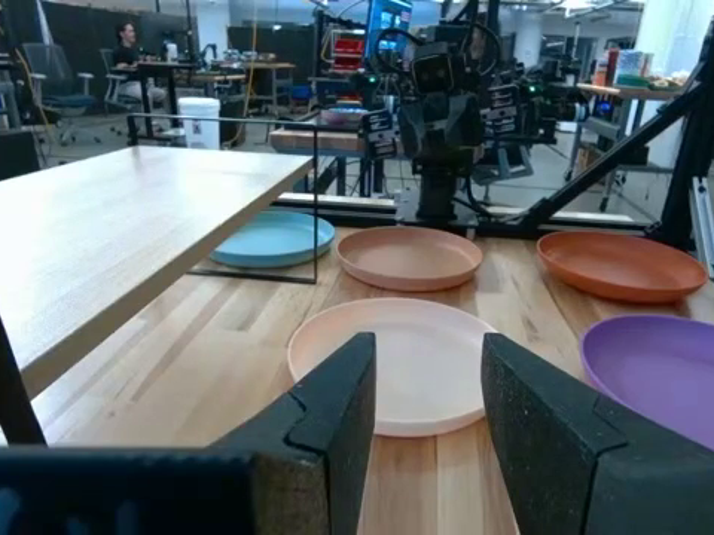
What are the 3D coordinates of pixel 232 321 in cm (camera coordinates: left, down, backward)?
(12.0, 5.3, -47.8)

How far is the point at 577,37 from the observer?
12.679 feet

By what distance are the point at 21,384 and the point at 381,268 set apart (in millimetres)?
463

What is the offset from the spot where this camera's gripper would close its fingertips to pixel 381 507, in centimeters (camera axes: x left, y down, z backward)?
(0.4, 11.9, -16.8)

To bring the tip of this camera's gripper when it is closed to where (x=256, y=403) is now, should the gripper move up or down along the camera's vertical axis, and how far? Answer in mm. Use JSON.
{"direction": "down", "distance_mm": 81}

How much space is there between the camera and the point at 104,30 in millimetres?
4274

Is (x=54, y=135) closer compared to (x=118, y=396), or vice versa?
(x=118, y=396)

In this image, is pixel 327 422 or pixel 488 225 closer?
pixel 327 422

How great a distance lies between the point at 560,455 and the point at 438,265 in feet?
1.796

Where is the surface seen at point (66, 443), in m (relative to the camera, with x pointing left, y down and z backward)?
(0.190, 0.115, -0.326)

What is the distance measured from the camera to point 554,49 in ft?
12.772

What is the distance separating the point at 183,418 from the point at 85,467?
1.119 ft

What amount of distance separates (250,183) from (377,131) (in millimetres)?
225

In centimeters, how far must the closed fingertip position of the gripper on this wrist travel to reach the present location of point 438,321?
36.3

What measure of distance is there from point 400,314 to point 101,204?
274 mm

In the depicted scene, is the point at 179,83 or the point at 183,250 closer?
the point at 183,250

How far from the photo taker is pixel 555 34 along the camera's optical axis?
3.897m

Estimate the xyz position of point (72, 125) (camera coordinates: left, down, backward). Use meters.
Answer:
(2.466, -1.234, -4.349)

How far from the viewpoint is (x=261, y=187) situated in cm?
39.9

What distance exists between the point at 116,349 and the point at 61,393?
0.061 metres

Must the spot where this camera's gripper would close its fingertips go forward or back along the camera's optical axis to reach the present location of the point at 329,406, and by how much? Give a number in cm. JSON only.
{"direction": "back", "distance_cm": 3.8}

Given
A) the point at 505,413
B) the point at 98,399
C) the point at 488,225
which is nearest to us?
the point at 505,413

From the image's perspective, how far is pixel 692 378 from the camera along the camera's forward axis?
1.272ft

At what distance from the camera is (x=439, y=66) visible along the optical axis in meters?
0.548

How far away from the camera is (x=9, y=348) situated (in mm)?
161

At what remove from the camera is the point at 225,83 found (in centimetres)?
457.2

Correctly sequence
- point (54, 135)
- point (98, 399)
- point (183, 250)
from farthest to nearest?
1. point (54, 135)
2. point (98, 399)
3. point (183, 250)
